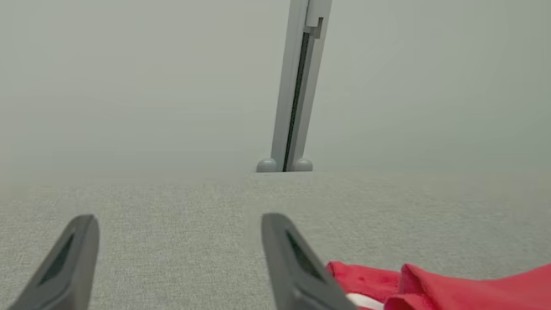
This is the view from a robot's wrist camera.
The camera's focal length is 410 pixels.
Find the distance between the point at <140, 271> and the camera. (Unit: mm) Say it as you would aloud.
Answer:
two hundred ninety-four millimetres
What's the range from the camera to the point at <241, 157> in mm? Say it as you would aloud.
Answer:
eight hundred forty millimetres
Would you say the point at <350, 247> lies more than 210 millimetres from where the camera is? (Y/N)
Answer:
Y
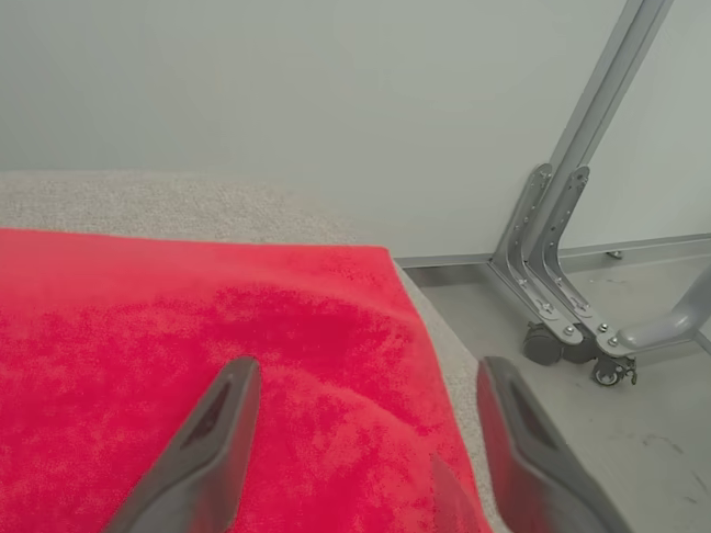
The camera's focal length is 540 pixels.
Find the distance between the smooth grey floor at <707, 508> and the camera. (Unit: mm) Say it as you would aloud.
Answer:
five hundred ninety-six millimetres
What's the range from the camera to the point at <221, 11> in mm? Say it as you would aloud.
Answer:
five hundred thirty-one millimetres
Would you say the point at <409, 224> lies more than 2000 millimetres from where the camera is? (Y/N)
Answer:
N
